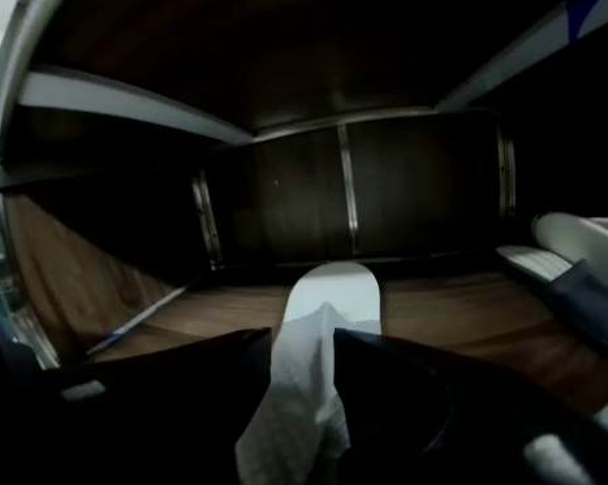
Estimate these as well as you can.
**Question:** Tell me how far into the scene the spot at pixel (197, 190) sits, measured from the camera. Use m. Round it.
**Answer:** 0.45

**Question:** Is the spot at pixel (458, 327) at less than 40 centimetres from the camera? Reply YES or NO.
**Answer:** YES.

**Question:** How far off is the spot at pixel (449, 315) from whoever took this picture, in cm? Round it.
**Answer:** 19

